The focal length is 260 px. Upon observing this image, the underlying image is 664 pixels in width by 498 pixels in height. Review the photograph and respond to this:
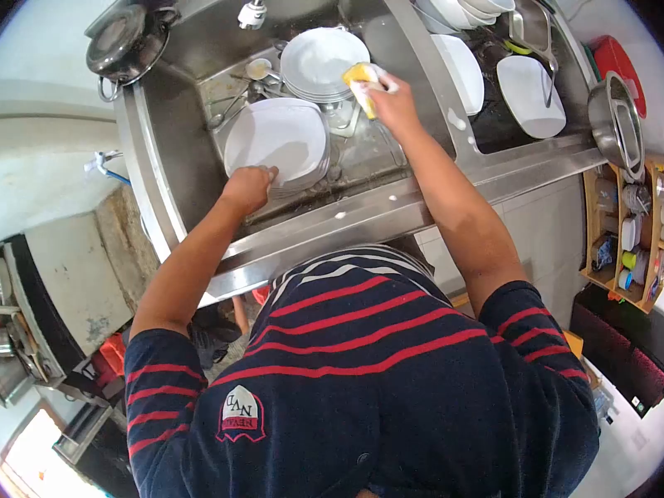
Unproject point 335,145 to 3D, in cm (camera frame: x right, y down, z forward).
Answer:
(1.1, -27.8, 64.9)

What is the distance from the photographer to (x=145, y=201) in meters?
0.38

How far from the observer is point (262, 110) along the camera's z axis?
560 millimetres

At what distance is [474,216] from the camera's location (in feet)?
1.00

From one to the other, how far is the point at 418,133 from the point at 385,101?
67 millimetres

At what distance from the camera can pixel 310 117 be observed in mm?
558

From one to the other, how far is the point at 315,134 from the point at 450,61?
1.264 ft

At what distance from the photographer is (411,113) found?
1.060ft

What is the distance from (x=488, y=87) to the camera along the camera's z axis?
0.46 metres

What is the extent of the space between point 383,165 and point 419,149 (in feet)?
1.12

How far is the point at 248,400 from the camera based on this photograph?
171 mm

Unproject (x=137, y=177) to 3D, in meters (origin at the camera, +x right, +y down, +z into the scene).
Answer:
(-0.362, -0.137, 0.362)

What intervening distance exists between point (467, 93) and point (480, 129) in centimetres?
10.3

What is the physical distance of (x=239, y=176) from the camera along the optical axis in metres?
0.43

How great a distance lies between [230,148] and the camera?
53.8 cm

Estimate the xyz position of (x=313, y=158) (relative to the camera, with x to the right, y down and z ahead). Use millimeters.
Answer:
(-41, -198, 536)
